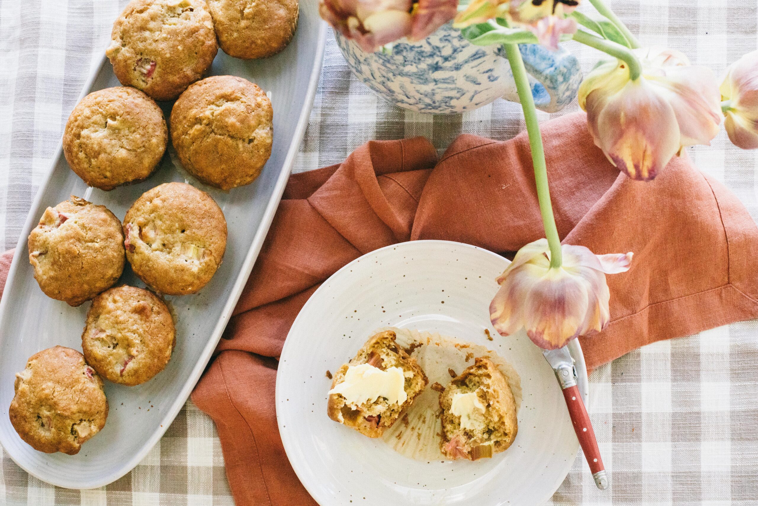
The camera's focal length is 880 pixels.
**the depth at the golden brown muffin @ (223, 130)? I need it in m.**
0.590 metres.

**How wide does the golden brown muffin @ (223, 130) measure? I need it in m.**
0.067 metres.

**dist the green tulip stem @ (536, 152) to the muffin cut in half @ (375, 386)? I need it in m.**
0.233 metres.

**is the muffin cut in half @ (375, 386) thinner than 0.09 metres across
True or false?**
True.

**Estimate the physical length of the pat of butter @ (371, 384) from the picture. I need it in m.**
0.051 metres.

